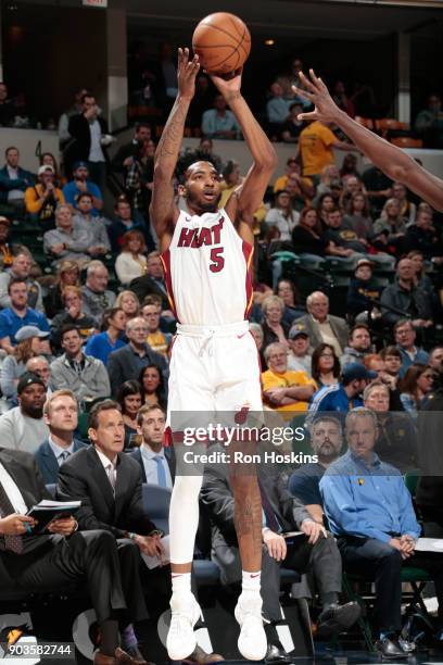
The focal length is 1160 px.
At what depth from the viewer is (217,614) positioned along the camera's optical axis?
734 cm

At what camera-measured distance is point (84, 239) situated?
13953mm

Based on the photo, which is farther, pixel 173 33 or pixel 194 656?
pixel 173 33

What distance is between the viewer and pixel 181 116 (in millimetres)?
5879

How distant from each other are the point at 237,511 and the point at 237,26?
246cm

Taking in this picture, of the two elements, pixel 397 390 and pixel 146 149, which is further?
pixel 146 149

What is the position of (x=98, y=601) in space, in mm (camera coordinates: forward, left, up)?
(6680, 712, -1552)

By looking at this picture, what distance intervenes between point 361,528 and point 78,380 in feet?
10.6

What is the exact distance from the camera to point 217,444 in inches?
255

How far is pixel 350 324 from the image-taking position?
13.9 meters

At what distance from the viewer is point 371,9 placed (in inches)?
792

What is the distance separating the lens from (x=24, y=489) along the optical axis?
7094 millimetres

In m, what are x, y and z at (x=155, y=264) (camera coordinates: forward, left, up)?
(12.77, 0.73, 0.75)

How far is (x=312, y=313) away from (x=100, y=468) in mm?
5438

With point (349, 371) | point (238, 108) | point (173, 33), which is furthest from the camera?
point (173, 33)

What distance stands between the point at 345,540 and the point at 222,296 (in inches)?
103

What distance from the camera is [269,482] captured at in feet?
25.5

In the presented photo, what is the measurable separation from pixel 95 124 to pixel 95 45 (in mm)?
4544

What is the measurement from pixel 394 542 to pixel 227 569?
126 cm

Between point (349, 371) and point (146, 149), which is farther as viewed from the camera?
point (146, 149)

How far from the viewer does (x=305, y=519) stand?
7.58 meters

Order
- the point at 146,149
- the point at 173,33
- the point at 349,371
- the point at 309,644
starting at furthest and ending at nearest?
the point at 173,33 → the point at 146,149 → the point at 349,371 → the point at 309,644

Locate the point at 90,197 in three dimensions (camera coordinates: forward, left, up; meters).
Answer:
(14.32, 1.62, 1.67)
